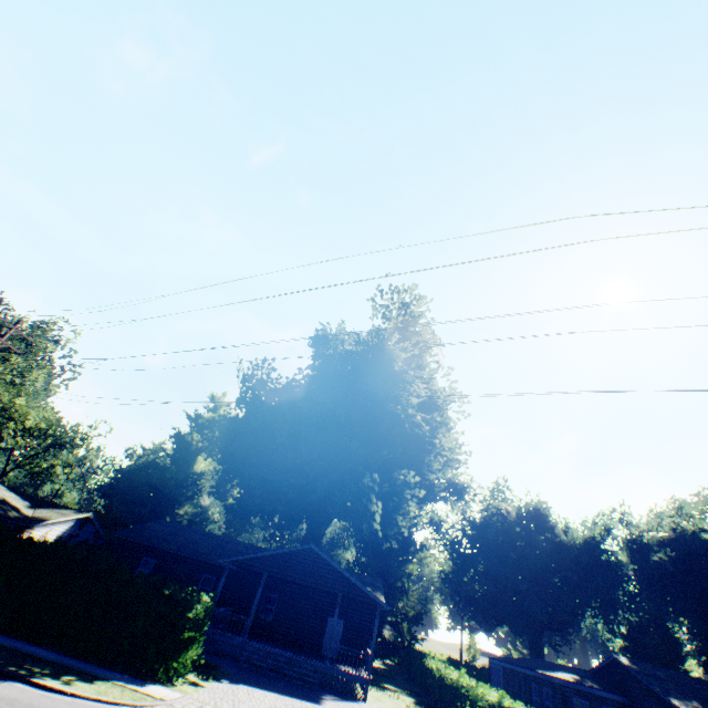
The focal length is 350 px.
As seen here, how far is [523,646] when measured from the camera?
75562 millimetres

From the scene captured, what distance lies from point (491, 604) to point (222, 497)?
166 ft

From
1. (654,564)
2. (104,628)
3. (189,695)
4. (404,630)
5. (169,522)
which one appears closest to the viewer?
(189,695)

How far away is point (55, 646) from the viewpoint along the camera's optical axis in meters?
13.8

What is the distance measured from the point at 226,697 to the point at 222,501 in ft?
202

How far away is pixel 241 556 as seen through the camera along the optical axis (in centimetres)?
2289

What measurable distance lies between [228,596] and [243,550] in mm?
4283

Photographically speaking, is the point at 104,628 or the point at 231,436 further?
the point at 231,436

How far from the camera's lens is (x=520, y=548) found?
51750 millimetres

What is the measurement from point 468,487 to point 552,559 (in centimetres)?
1430

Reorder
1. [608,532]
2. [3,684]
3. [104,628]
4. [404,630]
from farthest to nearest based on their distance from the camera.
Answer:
[608,532] > [404,630] > [104,628] > [3,684]

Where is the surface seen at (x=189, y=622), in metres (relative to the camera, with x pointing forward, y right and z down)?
(13.78, -6.40, 10.44)

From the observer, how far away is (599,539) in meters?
44.3

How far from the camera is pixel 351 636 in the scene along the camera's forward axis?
24969 mm

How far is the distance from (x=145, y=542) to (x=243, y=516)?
47.3 feet

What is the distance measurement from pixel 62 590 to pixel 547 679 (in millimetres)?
33257

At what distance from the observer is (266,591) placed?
86.6ft

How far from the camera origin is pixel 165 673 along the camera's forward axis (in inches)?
505

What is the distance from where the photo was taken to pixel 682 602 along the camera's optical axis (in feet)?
116

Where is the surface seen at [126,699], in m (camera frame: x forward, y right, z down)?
(10.44, -6.70, 10.19)

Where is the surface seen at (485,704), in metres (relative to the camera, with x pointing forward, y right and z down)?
(16.92, 6.27, 16.74)

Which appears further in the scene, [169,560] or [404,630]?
[404,630]
